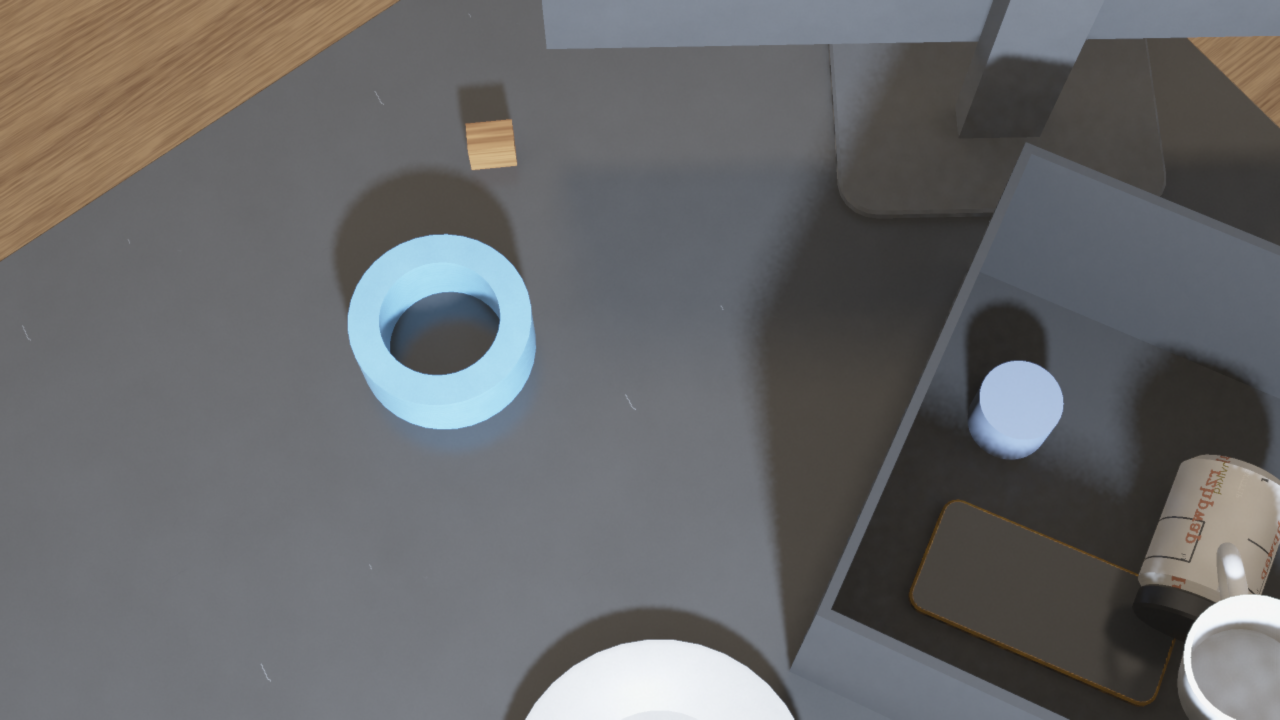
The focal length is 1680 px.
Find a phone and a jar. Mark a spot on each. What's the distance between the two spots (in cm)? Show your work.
Phone: at (1040, 602), depth ≈ 102.3 cm
Jar: at (1195, 537), depth ≈ 97.2 cm
Difference in the image plane ≈ 9.0 cm
Depth difference = 102.3 - 97.2 = 5.1 cm
Distance = √(difference in the image plane² + depth difference²) = √(9.0² + 5.1²) = 10.3 cm
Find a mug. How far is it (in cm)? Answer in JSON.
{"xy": [1233, 652], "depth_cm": 94.7}
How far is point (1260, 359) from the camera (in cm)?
104.3
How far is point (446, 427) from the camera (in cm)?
107.1
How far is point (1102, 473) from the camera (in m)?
1.060
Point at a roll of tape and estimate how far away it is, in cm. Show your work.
Position in the image: (424, 278)
Edges: (408, 241), (480, 421)
Apparent size = √((480 - 408)² + (421 - 241)²) = 194 px
Actual size ≈ 12.3 cm
Depth = focal length · actual size / apparent size = 1680 · 12.3 / 194 = 106.5 cm
